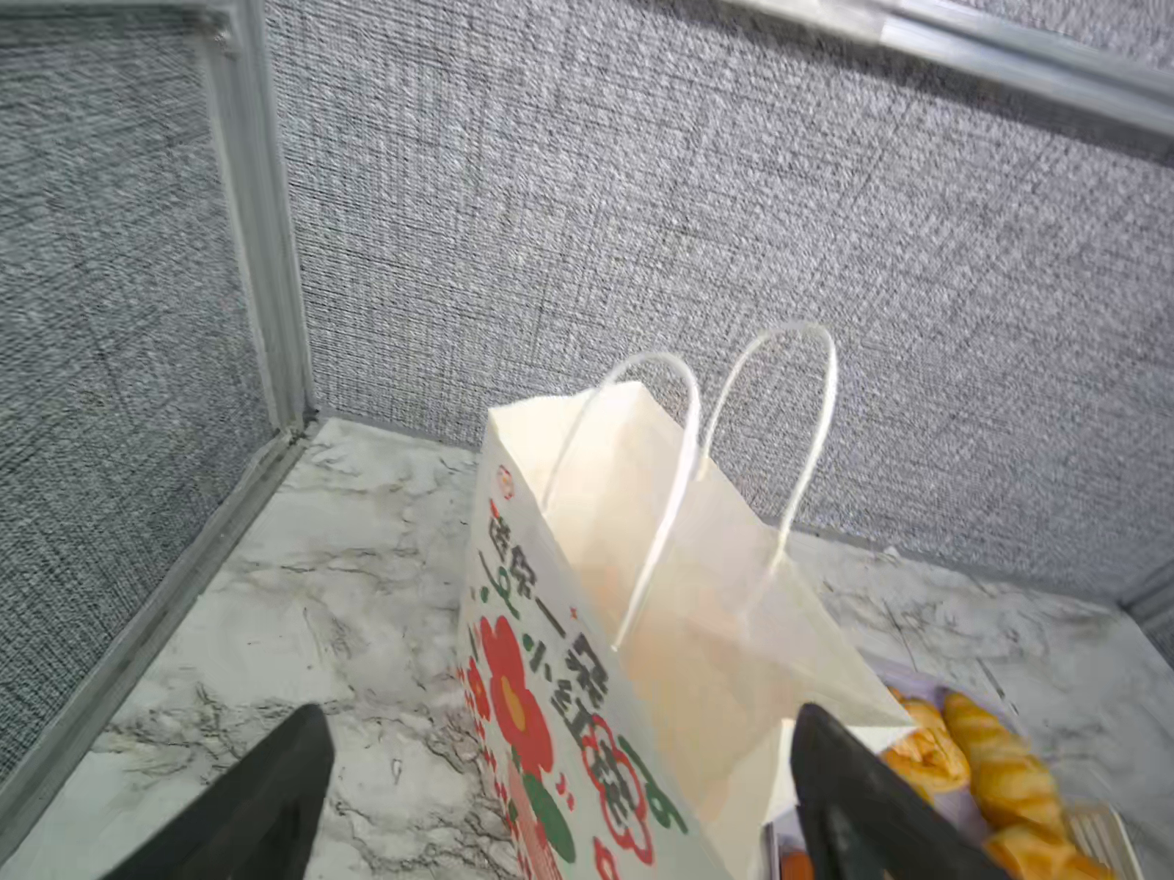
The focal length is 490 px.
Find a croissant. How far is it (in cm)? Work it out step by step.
Pixel: (1012, 783)
Endpoints: (971, 783), (1033, 755)
Apparent size = √((1033 - 971)² + (783 - 755)²) = 68 px
Actual size ≈ 6.0 cm
Depth = focal length · actual size / apparent size = 490 · 6.0 / 68 = 43.2 cm
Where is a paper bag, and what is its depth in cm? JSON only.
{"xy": [635, 756], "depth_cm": 18.1}
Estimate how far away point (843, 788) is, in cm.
7.5
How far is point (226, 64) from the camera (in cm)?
41.1
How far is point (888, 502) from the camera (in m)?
0.66
